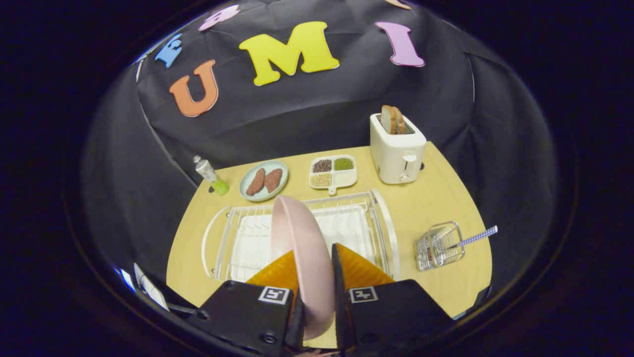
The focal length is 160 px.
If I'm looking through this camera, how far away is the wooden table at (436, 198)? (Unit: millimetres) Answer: 388
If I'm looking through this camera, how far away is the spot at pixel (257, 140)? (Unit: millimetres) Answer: 688
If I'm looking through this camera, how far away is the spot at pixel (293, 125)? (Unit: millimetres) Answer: 644
